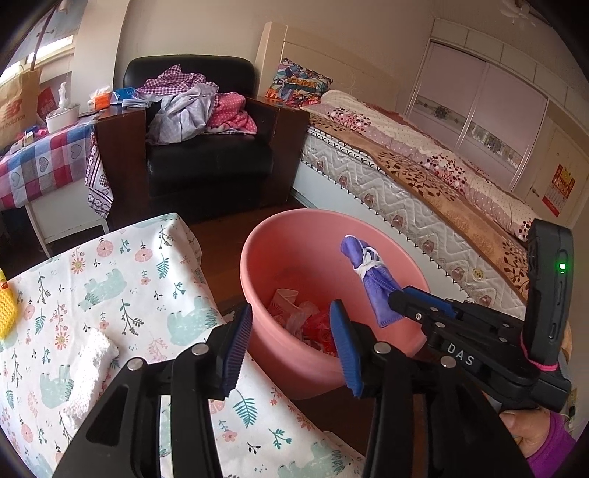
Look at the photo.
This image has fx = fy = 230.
the bed @ [423, 176] depth value: 29.7 in
depth to the flowered cloth @ [110, 286]: 7.2 in
depth difference (point [357, 425] farther than the pink plastic basin @ [294, 239]): 6.3 in
point [127, 160] camera range: 23.2 in
the rolled purple face mask @ [368, 279] camera depth: 8.1 in
point [217, 95] camera depth: 33.0 in
point [413, 118] distance to camera: 93.6 in
point [400, 320] distance from viewpoint: 9.9 in
